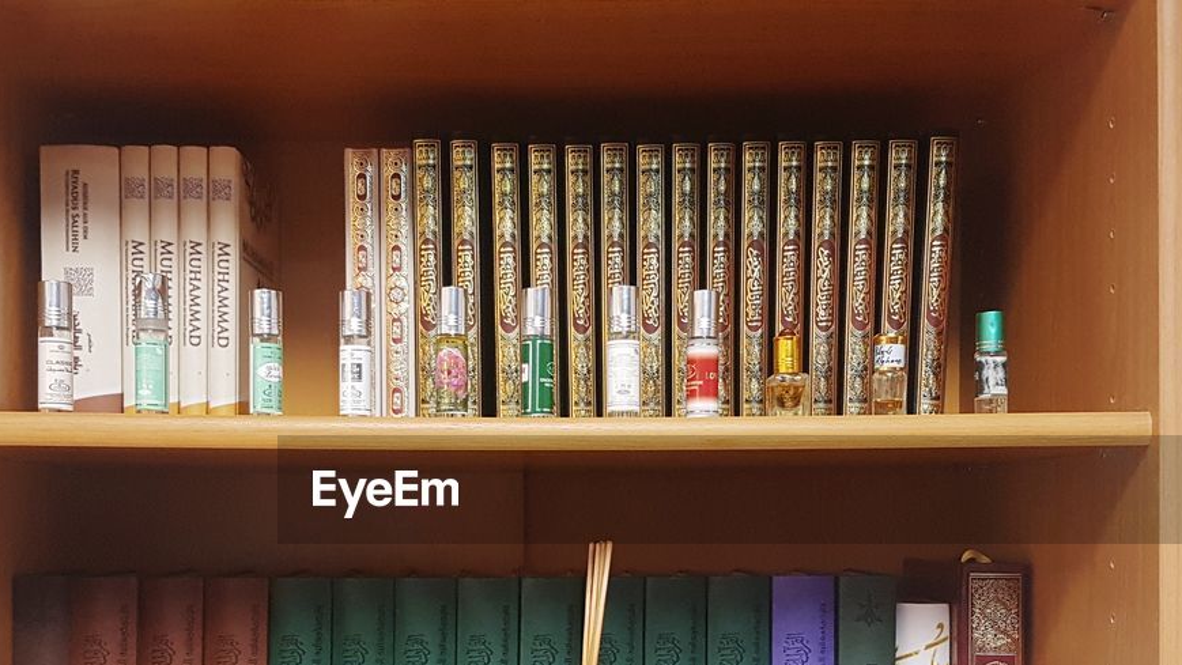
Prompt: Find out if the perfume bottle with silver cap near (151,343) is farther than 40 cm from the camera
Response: yes

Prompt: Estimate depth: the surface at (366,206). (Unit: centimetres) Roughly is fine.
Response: about 86 cm

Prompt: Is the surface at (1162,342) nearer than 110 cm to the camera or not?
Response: yes

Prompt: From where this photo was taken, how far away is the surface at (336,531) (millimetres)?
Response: about 1002 mm

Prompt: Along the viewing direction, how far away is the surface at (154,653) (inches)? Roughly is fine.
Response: about 34 in

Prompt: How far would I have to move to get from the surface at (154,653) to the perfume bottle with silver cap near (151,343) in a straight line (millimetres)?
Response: about 192 mm

